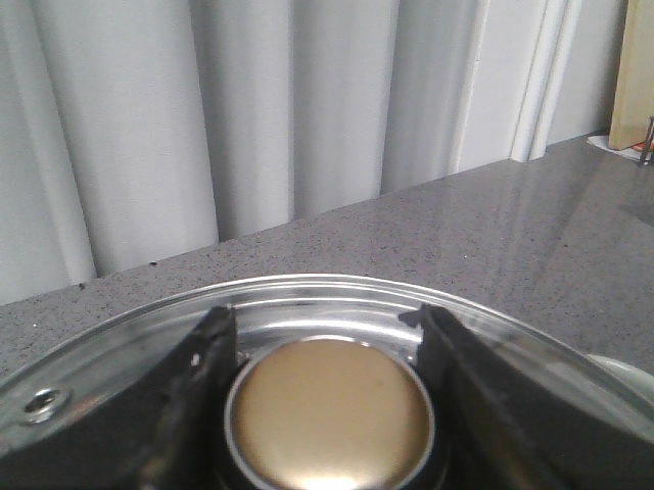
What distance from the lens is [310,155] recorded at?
57.5cm

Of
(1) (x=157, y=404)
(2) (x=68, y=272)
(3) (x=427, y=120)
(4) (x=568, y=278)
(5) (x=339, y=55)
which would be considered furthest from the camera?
(3) (x=427, y=120)

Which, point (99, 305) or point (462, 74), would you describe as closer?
point (99, 305)

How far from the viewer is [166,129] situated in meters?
0.438

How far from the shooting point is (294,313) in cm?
22.4

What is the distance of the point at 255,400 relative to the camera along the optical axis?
95 millimetres

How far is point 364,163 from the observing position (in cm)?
62.5

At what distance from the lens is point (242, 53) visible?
18.67 inches

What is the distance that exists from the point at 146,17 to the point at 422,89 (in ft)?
1.194

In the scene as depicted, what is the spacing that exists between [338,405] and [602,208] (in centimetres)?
63.8

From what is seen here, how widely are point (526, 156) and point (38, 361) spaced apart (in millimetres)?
743

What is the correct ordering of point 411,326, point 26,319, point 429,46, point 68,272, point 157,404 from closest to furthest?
point 157,404 < point 411,326 < point 26,319 < point 68,272 < point 429,46

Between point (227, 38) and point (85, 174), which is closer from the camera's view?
point (85, 174)

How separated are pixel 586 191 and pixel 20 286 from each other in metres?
0.657

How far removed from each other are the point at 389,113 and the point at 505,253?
0.757 feet

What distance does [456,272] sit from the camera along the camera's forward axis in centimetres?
49.1

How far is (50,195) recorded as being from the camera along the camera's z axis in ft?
1.346

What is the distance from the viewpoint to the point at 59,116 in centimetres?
40.1

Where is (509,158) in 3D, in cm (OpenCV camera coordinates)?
(27.9, -10.1, 77.7)

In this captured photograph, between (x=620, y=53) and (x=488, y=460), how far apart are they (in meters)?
0.939

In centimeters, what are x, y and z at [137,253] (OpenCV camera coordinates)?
(-18.2, 2.8, 48.3)

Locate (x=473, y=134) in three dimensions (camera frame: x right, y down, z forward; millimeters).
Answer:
(208, -129, 720)

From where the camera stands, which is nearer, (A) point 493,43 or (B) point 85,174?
(B) point 85,174
